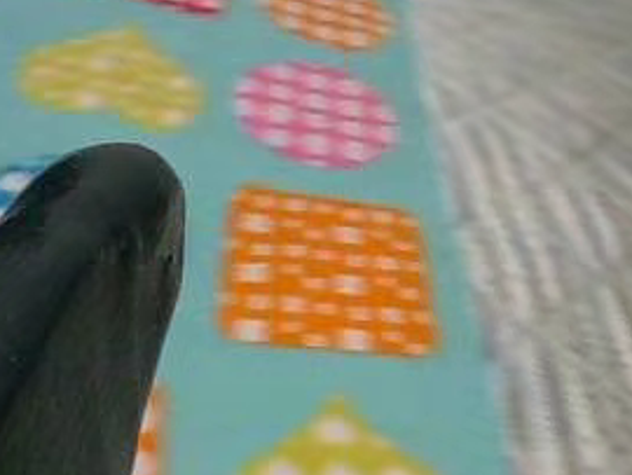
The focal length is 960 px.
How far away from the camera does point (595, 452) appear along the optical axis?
550mm

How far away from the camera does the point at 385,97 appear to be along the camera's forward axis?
0.775m

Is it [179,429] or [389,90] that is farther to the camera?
[389,90]

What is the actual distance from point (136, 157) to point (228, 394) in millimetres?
431

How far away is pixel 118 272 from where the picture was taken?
84 mm

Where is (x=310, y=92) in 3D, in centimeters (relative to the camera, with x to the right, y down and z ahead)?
(-0.3, -11.5, 75.2)

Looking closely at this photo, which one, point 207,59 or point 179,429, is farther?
point 207,59

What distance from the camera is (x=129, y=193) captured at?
91mm

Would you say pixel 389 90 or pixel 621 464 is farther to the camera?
pixel 389 90

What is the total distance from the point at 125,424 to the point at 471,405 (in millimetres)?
480

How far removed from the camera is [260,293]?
0.581m

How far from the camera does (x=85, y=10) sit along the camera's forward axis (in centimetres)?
75.0

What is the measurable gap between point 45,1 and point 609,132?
0.486 meters

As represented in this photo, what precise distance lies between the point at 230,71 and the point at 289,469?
355 mm

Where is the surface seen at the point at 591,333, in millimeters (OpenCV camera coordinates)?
(184, 64, 625)

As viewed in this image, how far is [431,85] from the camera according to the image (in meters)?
0.807

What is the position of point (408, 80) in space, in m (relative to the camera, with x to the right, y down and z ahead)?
(0.080, -0.134, 0.803)

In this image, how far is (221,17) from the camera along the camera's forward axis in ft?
2.615

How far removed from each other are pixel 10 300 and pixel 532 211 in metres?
0.664

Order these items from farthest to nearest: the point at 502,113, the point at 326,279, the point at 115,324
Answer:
the point at 502,113 > the point at 326,279 > the point at 115,324

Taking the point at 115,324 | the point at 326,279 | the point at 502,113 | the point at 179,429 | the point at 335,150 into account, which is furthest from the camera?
the point at 502,113

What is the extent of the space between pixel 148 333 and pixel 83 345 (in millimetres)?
18

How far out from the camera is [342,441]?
51.3 cm
